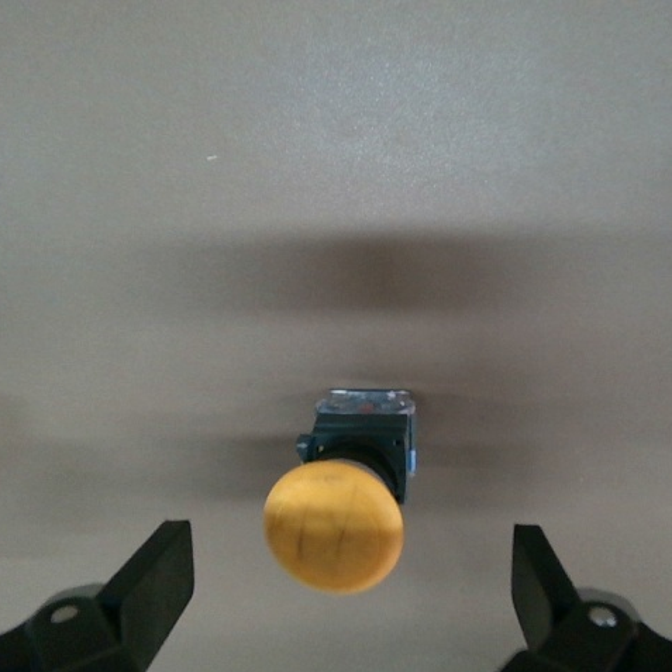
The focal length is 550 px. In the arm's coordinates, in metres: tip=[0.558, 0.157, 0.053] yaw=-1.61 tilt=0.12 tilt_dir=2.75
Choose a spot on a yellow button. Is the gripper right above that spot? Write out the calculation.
Yellow button: at (336, 529)
Going straight down, the gripper lands at: (357, 538)
Error right in the picture ≈ -0.004 m
Error up in the picture ≈ 0.015 m
Picture right, in the arm's axes = (cos(yaw), sin(yaw)) = (cos(-1.61), sin(-1.61)) = (-0.039, -0.999)
Picture up, in the arm's axes = (-sin(yaw), cos(yaw)) = (0.999, -0.039)
Move = error right × picture right + error up × picture up = -0.004 × (-0.039, -0.999) + 0.015 × (0.999, -0.039) = (0.015, 0.003) m
Target = tip + move = (0.558, 0.157) + (0.015, 0.003) = (0.573, 0.160) m
Distance to move = √(0.015² + 0.003²) = 0.015 m
Lined up (within 0.02 m)? 0.015 < 0.02, so yes
